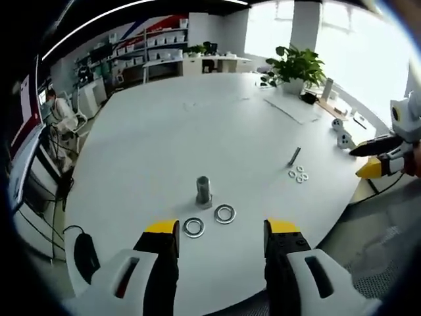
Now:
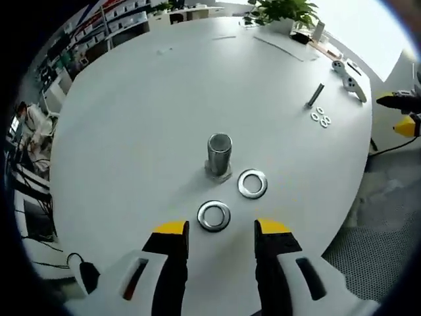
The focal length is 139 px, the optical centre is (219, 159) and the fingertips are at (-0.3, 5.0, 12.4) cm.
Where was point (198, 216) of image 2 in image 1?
[184, 225]
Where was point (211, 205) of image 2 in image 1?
[193, 221]
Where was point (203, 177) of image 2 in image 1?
[193, 203]
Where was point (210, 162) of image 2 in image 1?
[198, 193]
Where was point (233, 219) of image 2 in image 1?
[206, 233]
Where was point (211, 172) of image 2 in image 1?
[198, 200]
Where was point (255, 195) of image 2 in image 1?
[225, 221]
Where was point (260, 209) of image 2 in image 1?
[227, 231]
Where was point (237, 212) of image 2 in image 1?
[211, 229]
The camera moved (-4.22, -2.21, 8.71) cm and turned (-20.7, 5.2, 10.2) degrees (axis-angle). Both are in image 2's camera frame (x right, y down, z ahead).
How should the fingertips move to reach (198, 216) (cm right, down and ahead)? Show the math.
Same point in image 1: (184, 225)
Lens distortion: too large to triangulate
Depth ≈ 14.4 cm
Right of the camera ≈ -2.3 cm
Down from the camera ≈ 6.2 cm
Offset = (right, down, depth) - fingertips = (-2.3, 6.2, 14.4) - (-0.3, 5.0, 12.4) = (-2.0, 1.2, 2.0) cm
Is that point where the fingertips would close? no
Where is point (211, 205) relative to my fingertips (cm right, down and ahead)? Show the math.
Same point in image 1: (193, 221)
Lens distortion: too large to triangulate
Depth ≈ 15.0 cm
Right of the camera ≈ -1.0 cm
Down from the camera ≈ 5.1 cm
Offset = (right, down, depth) - fingertips = (-1.0, 5.1, 15.0) - (-0.3, 5.0, 12.4) = (-0.7, 0.1, 2.6) cm
Is that point where the fingertips would close? no
